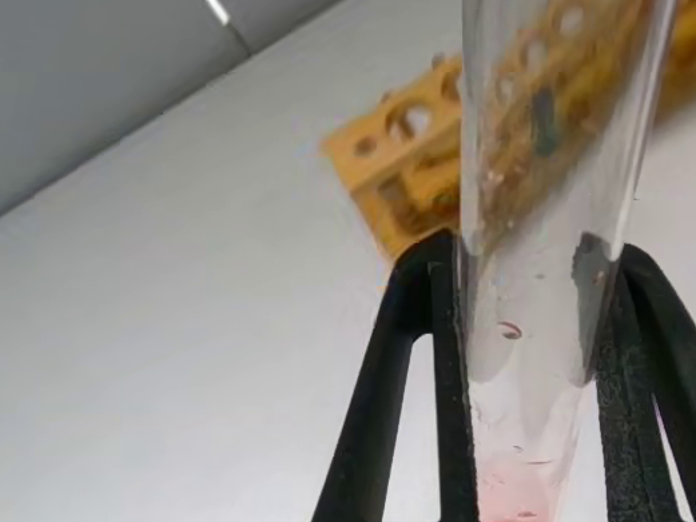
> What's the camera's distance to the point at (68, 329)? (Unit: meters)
0.550
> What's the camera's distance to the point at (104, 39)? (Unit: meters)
0.568
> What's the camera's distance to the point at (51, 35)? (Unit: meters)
0.552
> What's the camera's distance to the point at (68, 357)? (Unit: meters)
0.539
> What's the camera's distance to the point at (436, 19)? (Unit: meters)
0.548
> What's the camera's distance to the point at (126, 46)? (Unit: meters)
0.576
